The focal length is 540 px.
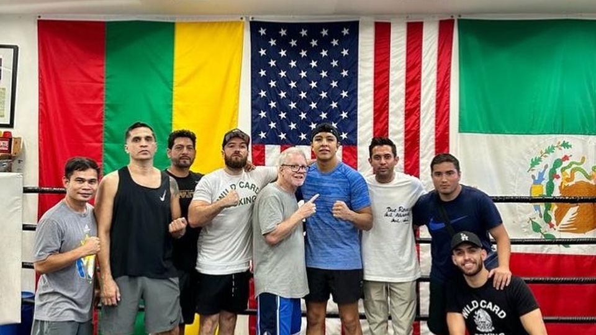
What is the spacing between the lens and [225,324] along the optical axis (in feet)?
10.1

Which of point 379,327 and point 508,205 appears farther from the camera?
point 508,205

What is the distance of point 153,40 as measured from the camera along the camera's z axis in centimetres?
457

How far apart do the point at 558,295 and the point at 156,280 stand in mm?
3257

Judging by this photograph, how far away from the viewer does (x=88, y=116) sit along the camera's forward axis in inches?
179

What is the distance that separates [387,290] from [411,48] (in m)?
2.16

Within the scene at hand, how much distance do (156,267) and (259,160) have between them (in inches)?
72.5

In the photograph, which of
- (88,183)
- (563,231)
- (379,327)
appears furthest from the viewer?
(563,231)

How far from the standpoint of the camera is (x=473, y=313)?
2.79m

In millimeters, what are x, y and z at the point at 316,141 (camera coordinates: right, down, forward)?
(108, -147, 3088)

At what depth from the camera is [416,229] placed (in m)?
3.38

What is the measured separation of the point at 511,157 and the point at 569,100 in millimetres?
656

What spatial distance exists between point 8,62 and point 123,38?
995 millimetres

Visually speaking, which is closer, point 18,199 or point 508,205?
point 18,199

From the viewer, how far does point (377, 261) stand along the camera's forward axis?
10.5ft

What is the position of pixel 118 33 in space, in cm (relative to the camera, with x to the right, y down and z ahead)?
(-151, -113, 457)

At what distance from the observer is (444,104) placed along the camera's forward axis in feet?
14.7

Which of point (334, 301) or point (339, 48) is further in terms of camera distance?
point (339, 48)

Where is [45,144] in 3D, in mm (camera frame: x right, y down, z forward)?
(-2109, -195, 4539)

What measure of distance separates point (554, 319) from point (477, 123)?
1.62 meters

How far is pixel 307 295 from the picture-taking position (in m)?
3.09

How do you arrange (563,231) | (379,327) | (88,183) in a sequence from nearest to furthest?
(88,183) → (379,327) → (563,231)

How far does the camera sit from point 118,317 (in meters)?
2.76
